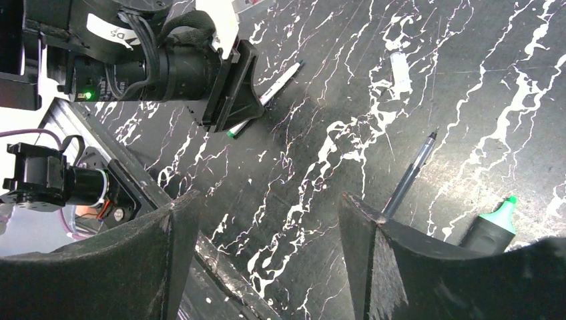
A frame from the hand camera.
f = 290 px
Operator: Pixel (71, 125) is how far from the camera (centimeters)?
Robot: about 59.6 cm
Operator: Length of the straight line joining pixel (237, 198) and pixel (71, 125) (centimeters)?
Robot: about 46.2 cm
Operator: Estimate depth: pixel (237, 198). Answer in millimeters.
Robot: about 368 mm
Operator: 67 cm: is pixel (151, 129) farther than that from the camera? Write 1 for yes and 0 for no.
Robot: 0
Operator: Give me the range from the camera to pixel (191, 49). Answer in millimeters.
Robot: about 252 mm
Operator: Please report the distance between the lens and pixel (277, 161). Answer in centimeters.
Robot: about 35.0 cm
